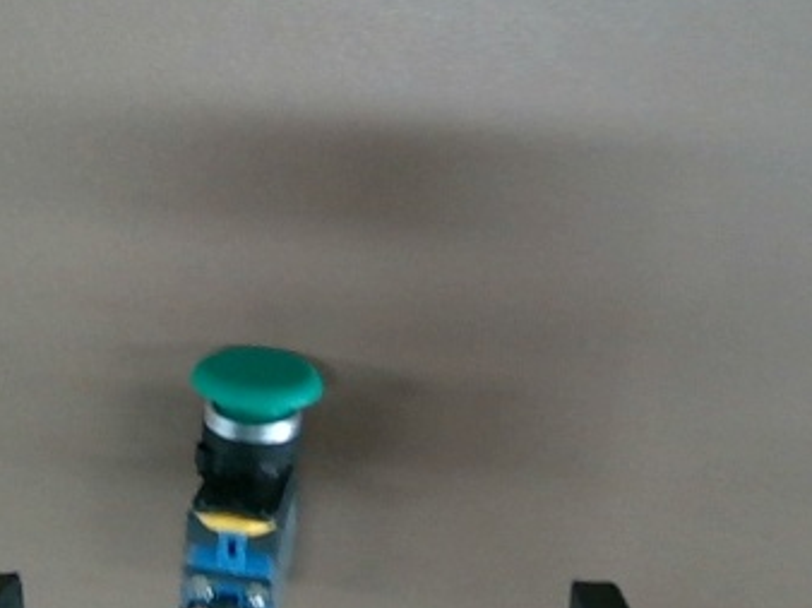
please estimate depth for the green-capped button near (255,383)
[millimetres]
Approximately 266mm.
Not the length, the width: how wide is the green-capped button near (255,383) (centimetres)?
That'd be about 3.7cm.
